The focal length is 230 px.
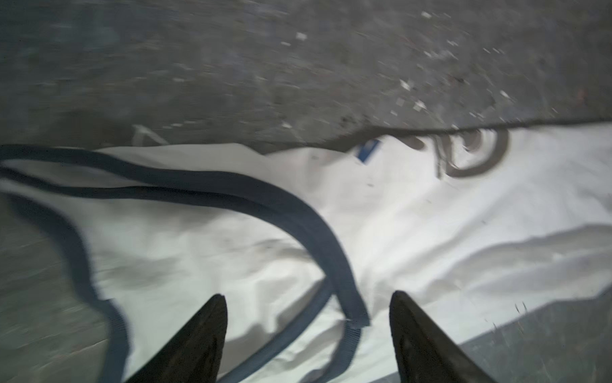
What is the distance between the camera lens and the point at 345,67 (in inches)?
8.54

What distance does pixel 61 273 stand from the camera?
0.168 m

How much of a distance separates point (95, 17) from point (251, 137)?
0.147 m

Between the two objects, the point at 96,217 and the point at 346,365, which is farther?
the point at 346,365

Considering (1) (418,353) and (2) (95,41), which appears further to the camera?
(2) (95,41)

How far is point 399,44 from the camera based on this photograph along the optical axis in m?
0.230

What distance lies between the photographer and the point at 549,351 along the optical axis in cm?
26.3

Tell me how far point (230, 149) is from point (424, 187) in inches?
7.51

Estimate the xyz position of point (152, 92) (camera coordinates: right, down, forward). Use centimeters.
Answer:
(-12.5, -7.6, 18.2)

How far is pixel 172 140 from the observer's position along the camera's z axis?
0.185 m

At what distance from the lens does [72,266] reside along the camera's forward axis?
0.557 feet

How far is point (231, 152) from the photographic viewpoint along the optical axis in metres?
0.194

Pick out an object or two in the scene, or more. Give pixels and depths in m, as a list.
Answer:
- navy-trimmed straps [300, 212]: 0.203 m

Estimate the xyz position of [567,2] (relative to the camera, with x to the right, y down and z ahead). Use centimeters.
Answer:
(34.0, -23.0, 28.3)

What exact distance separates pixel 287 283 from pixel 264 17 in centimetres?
22.4

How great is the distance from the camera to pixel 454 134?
241mm

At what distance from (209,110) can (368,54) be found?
0.161m
